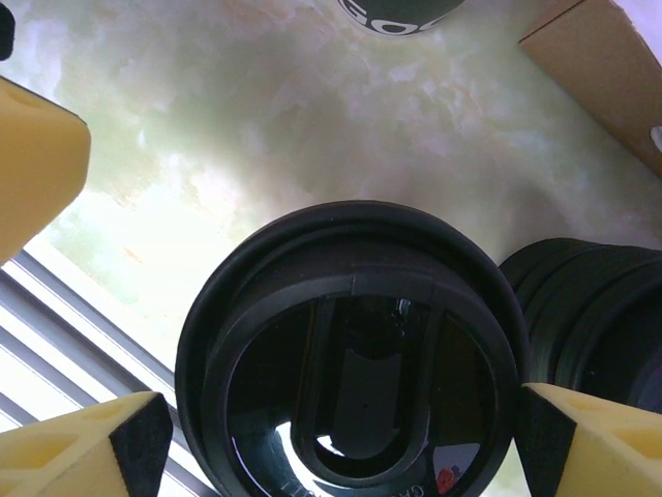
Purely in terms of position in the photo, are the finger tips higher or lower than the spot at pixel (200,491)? higher
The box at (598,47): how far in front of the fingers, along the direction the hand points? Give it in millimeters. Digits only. 107
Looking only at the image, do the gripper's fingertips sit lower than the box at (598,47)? yes
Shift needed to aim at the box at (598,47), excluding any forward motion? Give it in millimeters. 102 right / 79 up
